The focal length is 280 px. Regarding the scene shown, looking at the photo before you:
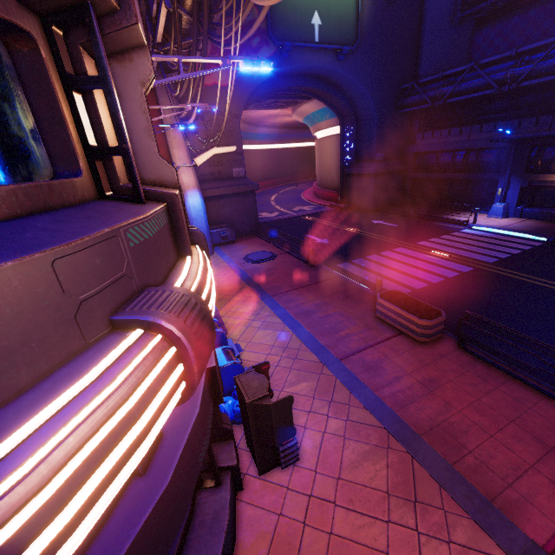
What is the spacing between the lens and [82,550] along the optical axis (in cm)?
218

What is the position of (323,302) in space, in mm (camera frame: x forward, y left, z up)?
(11625, -1944, -1035)

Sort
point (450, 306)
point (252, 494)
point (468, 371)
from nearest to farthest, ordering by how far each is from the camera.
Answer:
point (252, 494)
point (468, 371)
point (450, 306)

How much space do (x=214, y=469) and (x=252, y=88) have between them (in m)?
23.1

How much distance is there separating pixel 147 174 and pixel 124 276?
6.01 feet

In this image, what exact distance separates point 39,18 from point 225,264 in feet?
48.6

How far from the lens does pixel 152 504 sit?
2471mm

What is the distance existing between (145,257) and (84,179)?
3.07ft

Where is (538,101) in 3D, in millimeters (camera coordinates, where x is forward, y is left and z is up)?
(19016, -17916, 12033)

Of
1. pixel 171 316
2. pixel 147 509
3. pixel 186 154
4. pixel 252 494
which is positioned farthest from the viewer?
pixel 186 154

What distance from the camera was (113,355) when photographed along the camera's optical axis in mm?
1673

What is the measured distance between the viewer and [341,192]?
32.1 m

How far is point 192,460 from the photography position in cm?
313

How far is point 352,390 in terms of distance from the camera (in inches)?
283

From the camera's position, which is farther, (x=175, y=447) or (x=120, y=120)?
(x=175, y=447)

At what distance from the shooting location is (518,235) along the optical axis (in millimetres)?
17484

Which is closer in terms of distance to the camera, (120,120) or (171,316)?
(171,316)

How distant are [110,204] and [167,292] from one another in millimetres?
1087

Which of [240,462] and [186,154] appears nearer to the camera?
[240,462]

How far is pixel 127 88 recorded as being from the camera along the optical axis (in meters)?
3.06

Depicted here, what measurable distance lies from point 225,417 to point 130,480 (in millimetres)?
3006

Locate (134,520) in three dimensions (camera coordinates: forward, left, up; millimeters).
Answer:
(2367, 1217, -2075)

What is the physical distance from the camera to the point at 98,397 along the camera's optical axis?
4.69 ft
